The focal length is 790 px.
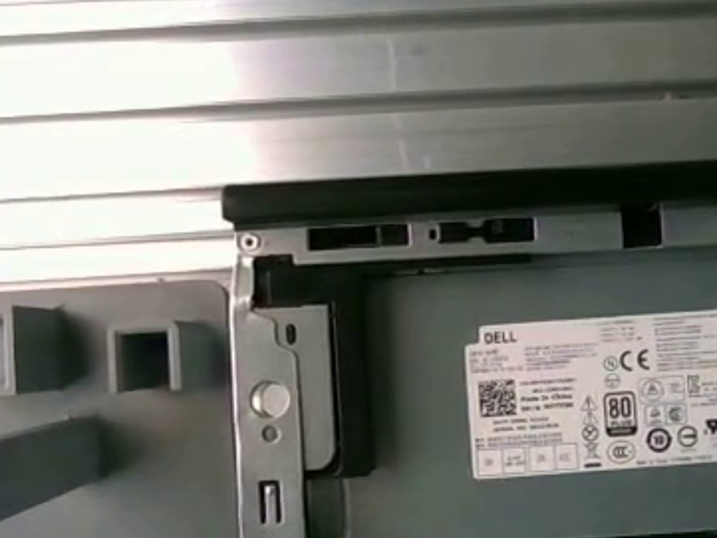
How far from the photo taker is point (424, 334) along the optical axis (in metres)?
0.217

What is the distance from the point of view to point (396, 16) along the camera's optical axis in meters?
0.386

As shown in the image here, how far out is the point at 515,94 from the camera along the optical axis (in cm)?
37.7

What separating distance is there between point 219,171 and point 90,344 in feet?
0.332

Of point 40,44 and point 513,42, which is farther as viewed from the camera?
point 40,44

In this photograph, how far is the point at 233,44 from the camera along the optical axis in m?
0.394

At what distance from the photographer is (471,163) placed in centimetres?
37.7

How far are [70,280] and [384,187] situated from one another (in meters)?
0.235

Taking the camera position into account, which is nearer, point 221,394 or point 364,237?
point 364,237

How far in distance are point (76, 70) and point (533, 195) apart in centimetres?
27.7

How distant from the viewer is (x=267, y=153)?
388mm

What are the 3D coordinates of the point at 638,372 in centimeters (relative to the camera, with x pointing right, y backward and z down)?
(7.8, -21.0, 2.9)

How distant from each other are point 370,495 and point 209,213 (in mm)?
208

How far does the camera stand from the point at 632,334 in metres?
0.211

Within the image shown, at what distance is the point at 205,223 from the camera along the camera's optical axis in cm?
38.9

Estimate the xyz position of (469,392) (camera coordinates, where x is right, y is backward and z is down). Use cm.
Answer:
(3.1, -21.5, 3.4)

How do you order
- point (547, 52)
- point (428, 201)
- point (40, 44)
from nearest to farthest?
point (428, 201), point (547, 52), point (40, 44)

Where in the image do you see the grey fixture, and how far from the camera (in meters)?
(42, 477), 0.330 meters
